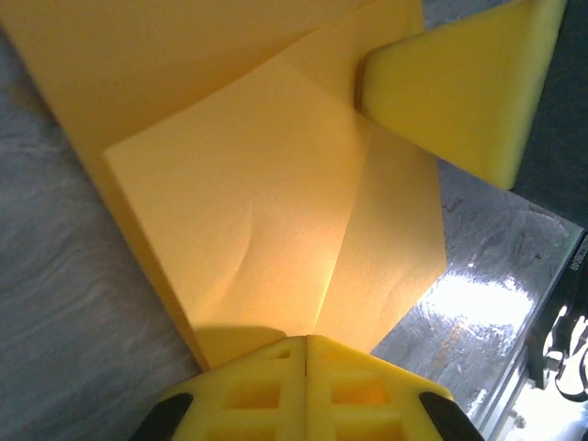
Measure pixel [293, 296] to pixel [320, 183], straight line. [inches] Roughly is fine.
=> 1 in
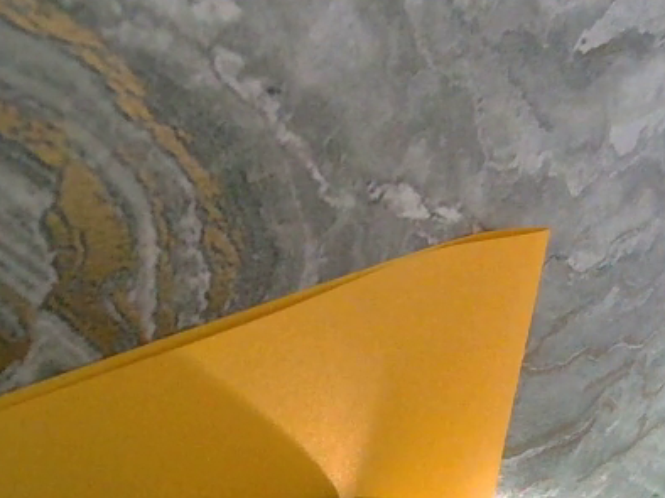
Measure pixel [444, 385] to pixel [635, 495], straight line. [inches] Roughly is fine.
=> 5 in
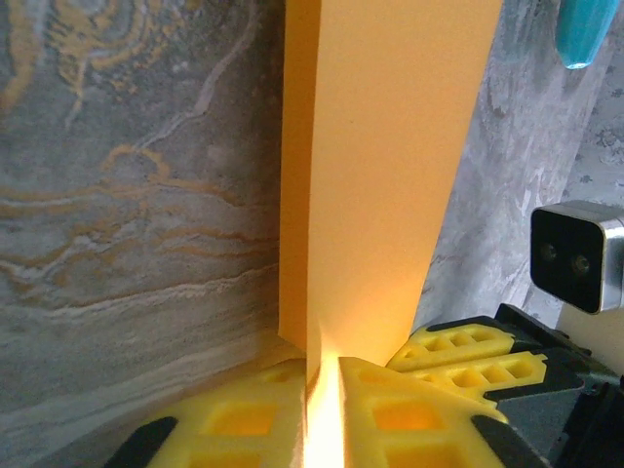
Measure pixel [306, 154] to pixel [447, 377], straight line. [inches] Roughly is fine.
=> 5 in
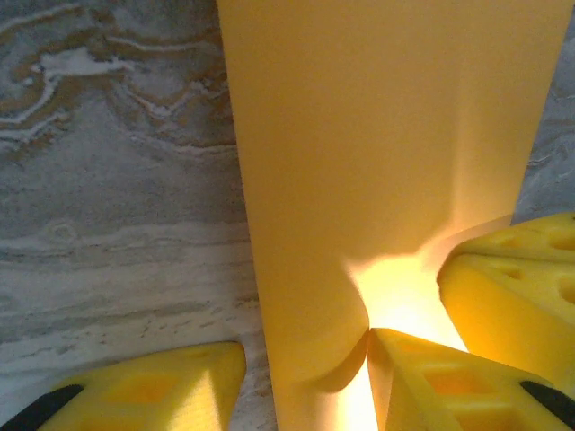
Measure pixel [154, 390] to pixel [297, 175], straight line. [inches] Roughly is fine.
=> 2 in
